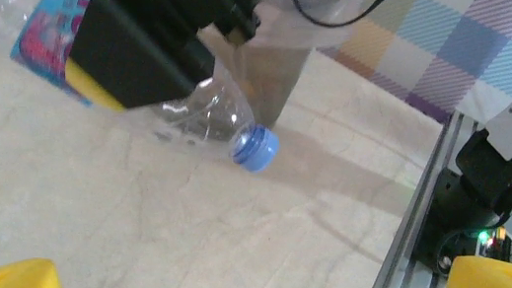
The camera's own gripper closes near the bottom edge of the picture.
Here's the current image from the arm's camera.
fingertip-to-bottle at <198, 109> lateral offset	left 1.2 in
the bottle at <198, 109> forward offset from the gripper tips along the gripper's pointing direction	5.7 in
